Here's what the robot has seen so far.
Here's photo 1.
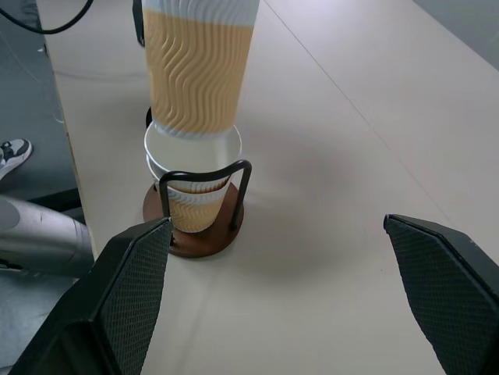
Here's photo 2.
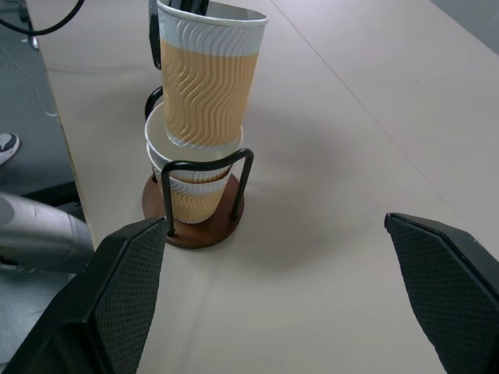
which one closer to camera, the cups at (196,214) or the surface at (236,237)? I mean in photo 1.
cups at (196,214)
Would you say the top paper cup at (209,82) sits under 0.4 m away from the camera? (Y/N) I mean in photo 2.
Y
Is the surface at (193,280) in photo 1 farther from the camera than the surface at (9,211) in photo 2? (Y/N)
N
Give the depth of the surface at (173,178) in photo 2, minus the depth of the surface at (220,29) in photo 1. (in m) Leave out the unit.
0.079
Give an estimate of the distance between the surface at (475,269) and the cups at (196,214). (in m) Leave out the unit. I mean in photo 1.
0.214
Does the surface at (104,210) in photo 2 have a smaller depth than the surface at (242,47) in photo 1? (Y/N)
N
